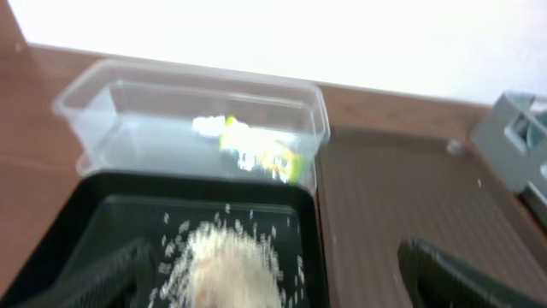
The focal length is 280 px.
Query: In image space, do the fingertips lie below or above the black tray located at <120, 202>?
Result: below
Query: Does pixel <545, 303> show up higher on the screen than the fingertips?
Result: no
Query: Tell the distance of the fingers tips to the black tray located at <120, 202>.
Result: approx 315 mm
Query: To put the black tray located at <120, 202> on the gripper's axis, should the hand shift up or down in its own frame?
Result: down
